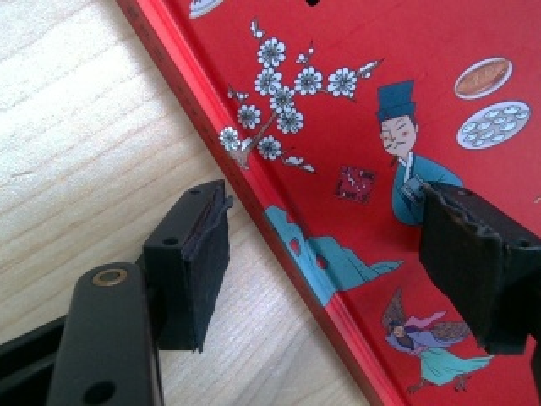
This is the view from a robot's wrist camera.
Taking depth into account, the red book at pixel (457,102) and the point at (173,268) are 7.4 centimeters apart.
A string stretched from the point at (207,180) to the point at (325,144) would measure 3.5 centimeters.
The point at (300,148) and the point at (316,153) sit about 0.5 centimeters from each other.
From the lens, the red book at pixel (457,102) is about 8.5 centimeters away.
The z-distance from the camera to the point at (325,144) is 9.3 centimeters.
The distance from the camera to the point at (259,364) is 11.6 centimeters.
Comparing the point at (276,71) and the point at (173,268), the more distant object is the point at (276,71).
The depth of the point at (207,180) is 10.4 centimeters.
